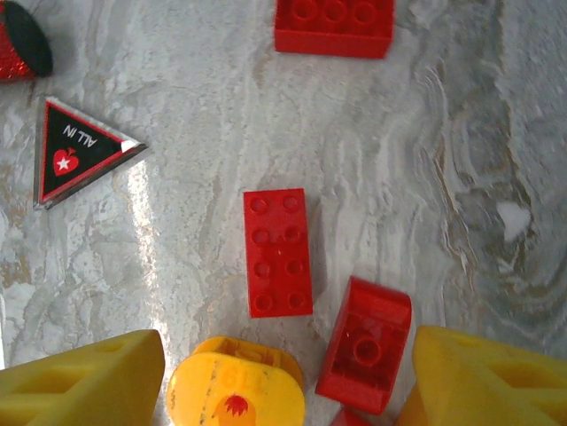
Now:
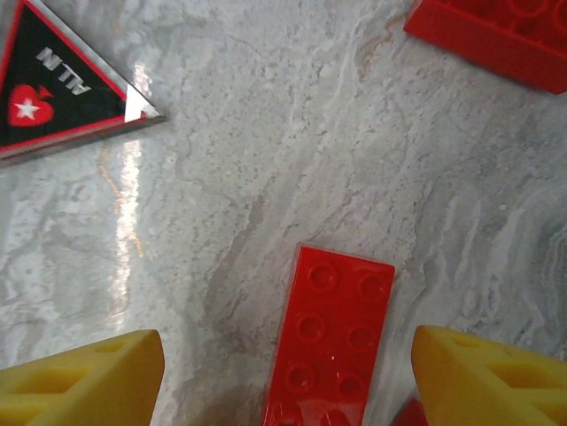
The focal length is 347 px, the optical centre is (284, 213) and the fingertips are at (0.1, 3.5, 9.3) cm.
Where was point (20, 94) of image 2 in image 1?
[58, 156]
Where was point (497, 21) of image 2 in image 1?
[321, 30]
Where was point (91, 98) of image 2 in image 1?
[98, 145]
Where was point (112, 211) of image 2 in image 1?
[127, 212]
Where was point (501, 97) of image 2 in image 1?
[352, 71]
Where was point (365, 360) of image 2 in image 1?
[300, 249]
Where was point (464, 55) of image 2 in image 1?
[317, 53]
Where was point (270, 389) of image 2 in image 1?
[246, 283]
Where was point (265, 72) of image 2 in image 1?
[199, 101]
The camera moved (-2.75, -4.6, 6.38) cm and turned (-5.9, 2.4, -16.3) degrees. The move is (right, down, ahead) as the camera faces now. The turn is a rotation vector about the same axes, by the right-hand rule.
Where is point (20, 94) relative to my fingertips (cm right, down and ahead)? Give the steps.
In image 1: (58, 156)
Lens distortion: small
Corrected for the turn = (58, 156) rotated by (5.9, -2.4, 16.3) degrees = (61, 49)
Disparity in y = 49 - 94 = -45 px
Pixels from centre = 49 - 213 = -164 px
Depth = (focal length · move down - pixels from centre · move ahead) / disparity = (347 · (-4.6) - (-164) · 6.38) / (-45) = (-1596.2 - (-1046.32)) / (-45) = -549.88 / (-45) = 12.2 cm
Right of the camera = (x - centre x) · depth / focal length = (20 - 284) · 12.2 / 347 = -9.3 cm
Down from the camera = (y - centre y) · depth / focal length = (94 - 213) · 12.2 / 347 = -4.2 cm
From the fingertips = (right, down, depth) - fingertips = (-9.3, -4.2, 12.2) - (0.1, 3.5, 9.3) = (-9.4, -7.7, 2.9) cm
If I closed now, would that point be between the fingertips? no
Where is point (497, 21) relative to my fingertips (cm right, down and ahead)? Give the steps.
In image 1: (321, 30)
Lens distortion: small
Corrected for the turn = (321, 30) rotated by (5.9, -2.4, 16.3) degrees = (366, 1)
Disparity in x = 366 - 497 = -131 px
Pixels from centre = 366 - 284 = 82 px
Depth = (focal length · move right - pixels from centre · move ahead) / disparity = (347 · (-2.75) - 82 · 6.38) / (-131) = (-954.25 - 523.16) / (-131) = -1477.41 / (-131) = 11.3 cm
Right of the camera = (x - centre x) · depth / focal length = (497 - 284) · 11.3 / 347 = 6.9 cm
Down from the camera = (y - centre y) · depth / focal length = (21 - 213) · 11.3 / 347 = -6.3 cm
From the fingertips = (right, down, depth) - fingertips = (6.9, -6.3, 11.3) - (0.1, 3.5, 9.3) = (6.8, -9.8, 2.0) cm
If I closed now, would that point be between the fingertips? no
